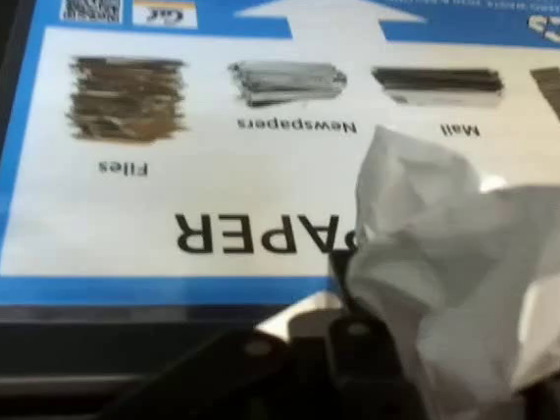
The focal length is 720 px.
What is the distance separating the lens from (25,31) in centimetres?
30.6

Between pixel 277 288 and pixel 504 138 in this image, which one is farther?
pixel 504 138

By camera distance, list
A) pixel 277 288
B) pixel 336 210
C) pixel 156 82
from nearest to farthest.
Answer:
pixel 277 288, pixel 336 210, pixel 156 82

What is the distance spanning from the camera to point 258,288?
222mm

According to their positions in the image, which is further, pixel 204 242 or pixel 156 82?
pixel 156 82

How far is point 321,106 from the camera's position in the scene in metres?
0.295

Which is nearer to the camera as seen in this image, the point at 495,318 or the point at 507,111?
the point at 495,318

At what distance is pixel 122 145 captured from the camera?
260mm

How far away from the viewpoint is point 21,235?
22.3 centimetres

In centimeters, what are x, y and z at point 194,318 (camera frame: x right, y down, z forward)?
(-2.5, 3.2, 21.1)

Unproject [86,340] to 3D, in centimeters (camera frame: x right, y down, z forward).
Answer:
(-5.4, 3.7, 20.0)

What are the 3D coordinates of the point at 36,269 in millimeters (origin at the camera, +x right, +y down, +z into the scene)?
(-74, 18, 214)

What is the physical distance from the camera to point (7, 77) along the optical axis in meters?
0.281

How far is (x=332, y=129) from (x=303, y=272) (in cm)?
7.7

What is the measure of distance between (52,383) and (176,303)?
0.042 meters

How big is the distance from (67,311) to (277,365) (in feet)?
0.360

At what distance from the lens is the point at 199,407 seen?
10.3 cm

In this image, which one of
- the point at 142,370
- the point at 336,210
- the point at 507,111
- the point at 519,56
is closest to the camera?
the point at 142,370

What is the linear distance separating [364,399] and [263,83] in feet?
0.724

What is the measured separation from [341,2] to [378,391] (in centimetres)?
29.8

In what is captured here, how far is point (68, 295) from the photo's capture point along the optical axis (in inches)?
8.24

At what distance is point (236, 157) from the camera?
265 millimetres

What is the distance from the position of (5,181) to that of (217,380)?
6.18 inches
